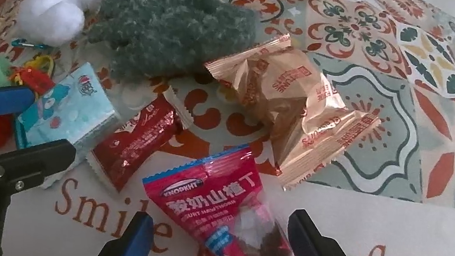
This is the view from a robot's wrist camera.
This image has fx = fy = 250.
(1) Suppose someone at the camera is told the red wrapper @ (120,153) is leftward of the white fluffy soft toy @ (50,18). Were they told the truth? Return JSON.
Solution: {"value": "no"}
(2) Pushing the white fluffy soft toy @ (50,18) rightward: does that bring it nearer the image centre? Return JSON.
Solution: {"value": "yes"}
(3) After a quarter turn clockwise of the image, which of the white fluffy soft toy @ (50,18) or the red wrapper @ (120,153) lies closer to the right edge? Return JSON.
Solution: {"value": "the white fluffy soft toy"}
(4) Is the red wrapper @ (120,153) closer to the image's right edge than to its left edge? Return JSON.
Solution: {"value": "no"}
